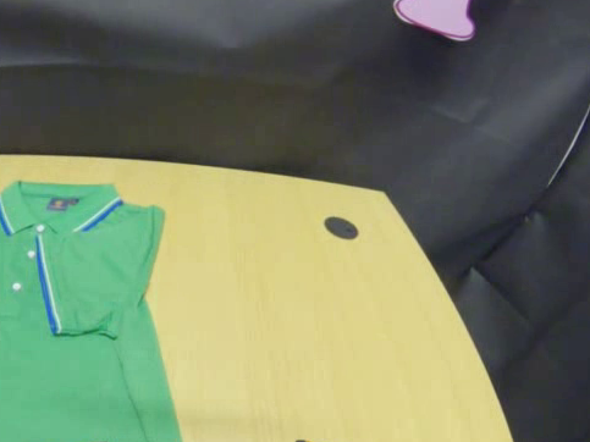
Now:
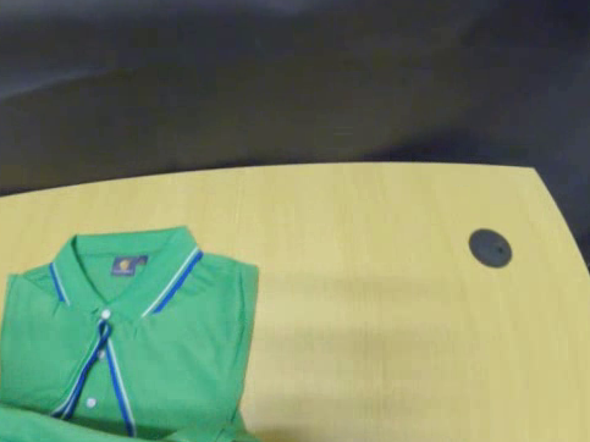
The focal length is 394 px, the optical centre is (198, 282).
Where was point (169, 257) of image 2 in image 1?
[95, 200]
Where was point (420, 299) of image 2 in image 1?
[287, 247]
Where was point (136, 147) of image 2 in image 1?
[84, 129]
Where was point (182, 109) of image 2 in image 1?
[130, 105]
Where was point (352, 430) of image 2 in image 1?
[239, 317]
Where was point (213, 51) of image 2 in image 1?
[167, 67]
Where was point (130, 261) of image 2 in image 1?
[63, 201]
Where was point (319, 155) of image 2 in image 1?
[217, 160]
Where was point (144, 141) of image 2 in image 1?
[93, 125]
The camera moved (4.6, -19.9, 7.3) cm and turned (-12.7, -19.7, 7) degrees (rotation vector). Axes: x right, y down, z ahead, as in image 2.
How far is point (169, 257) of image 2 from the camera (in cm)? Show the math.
In image 1: (95, 200)
Lens distortion: too large to triangulate
Estimated depth ≈ 42.2 cm
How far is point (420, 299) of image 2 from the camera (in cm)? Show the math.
In image 1: (287, 247)
Lens distortion: too large to triangulate
Estimated depth ≈ 34.3 cm
